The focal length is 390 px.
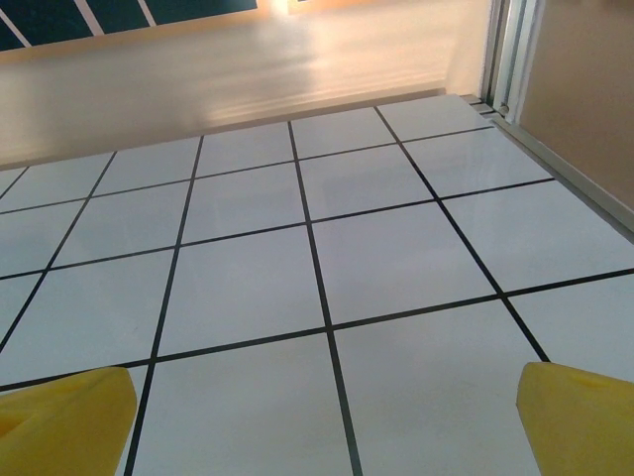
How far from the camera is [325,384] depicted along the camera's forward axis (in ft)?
0.634

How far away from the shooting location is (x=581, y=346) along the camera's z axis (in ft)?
0.627

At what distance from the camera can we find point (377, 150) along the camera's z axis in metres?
0.369

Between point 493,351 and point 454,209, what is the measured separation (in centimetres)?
12.1

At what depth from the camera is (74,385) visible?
81mm

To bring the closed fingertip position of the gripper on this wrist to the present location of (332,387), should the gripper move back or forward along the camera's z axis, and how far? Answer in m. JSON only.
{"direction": "forward", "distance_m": 0.099}

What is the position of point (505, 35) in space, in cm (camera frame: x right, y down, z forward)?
(20.8, -22.7, 42.7)

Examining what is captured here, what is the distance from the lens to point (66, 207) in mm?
358

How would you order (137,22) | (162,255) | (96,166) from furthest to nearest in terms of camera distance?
(96,166), (137,22), (162,255)

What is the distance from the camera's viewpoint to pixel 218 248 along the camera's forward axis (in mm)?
285

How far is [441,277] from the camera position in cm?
23.8

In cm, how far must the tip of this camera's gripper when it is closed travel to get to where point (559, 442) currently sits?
4.9

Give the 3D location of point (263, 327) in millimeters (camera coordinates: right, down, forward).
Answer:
(-31, 49, 225)

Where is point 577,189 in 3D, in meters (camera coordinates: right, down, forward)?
(0.205, -0.041, 0.306)

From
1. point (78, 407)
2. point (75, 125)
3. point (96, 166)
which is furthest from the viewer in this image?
point (75, 125)

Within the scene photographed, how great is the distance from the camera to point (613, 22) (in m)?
0.321

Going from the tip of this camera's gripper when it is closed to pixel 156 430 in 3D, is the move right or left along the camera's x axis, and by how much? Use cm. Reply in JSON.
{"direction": "left", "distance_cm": 7.9}

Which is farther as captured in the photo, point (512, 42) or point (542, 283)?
point (512, 42)

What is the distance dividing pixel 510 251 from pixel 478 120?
19.6cm

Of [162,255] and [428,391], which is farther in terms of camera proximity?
[162,255]

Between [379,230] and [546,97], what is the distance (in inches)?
11.13

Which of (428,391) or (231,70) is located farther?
(231,70)

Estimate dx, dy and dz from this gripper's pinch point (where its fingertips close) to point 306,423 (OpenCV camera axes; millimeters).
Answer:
(-7, 49, 86)

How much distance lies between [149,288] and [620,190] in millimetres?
379

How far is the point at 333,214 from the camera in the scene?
29.9 centimetres

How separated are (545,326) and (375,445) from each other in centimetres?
10.9

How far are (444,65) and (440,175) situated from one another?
0.702 feet
